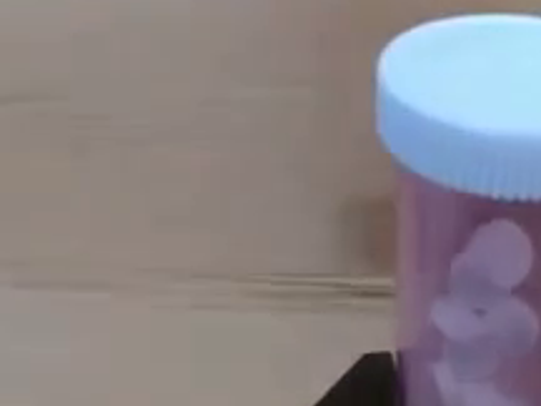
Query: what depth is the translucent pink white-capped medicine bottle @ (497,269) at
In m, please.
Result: 0.08 m
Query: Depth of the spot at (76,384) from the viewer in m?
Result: 0.15 m
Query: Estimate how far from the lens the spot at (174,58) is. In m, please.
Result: 0.11 m
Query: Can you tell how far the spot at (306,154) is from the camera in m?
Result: 0.11 m
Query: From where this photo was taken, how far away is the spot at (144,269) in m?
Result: 0.13 m
